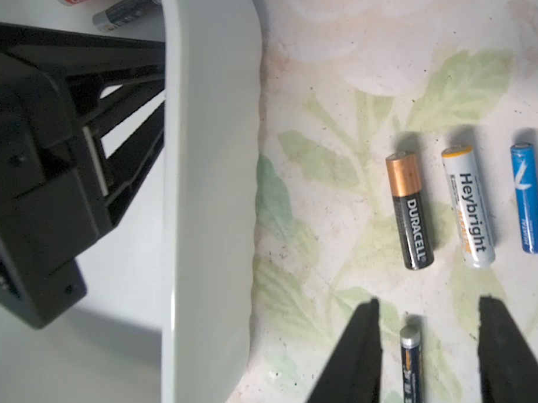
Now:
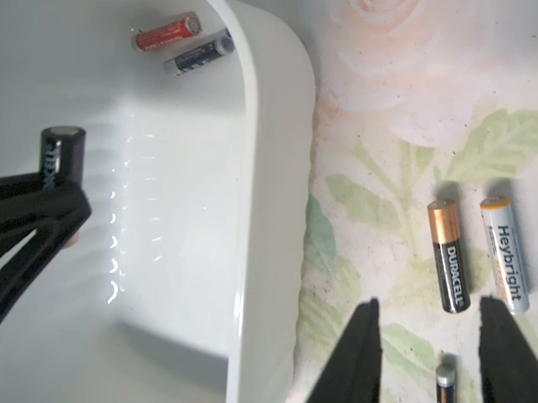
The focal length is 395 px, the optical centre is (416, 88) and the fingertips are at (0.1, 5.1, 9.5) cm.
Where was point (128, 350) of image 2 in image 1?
[63, 329]
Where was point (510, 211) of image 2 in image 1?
[473, 158]
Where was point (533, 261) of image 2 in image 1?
[499, 212]
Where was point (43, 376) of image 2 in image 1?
out of view
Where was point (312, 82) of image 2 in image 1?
[257, 31]
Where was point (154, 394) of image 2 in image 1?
[93, 377]
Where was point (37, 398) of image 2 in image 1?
out of view
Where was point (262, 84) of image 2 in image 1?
[188, 22]
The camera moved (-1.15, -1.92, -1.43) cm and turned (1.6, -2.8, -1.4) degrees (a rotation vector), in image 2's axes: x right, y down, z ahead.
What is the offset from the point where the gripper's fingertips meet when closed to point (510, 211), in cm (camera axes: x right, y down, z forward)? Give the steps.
Same point in image 1: (473, 158)
Lens distortion: small, but non-square pixels can throw off triangulation
Depth ~ 18.1 cm
Right of the camera ~ 4.3 cm
Down from the camera ~ 5.2 cm
From the fingertips = (right, down, depth) - fingertips = (4.3, 5.2, 18.1) - (0.1, 5.1, 9.5) = (4.2, 0.1, 8.6) cm
Between the fingers? no
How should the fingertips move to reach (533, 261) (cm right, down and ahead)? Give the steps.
Same point in image 1: (499, 212)
Lens distortion: small, but non-square pixels can throw off triangulation
Depth ~ 18.9 cm
Right of the camera ~ 5.6 cm
Down from the camera ~ 7.7 cm
From the fingertips = (right, down, depth) - fingertips = (5.6, 7.7, 18.9) - (0.1, 5.1, 9.5) = (5.5, 2.6, 9.4) cm
Between the fingers? no
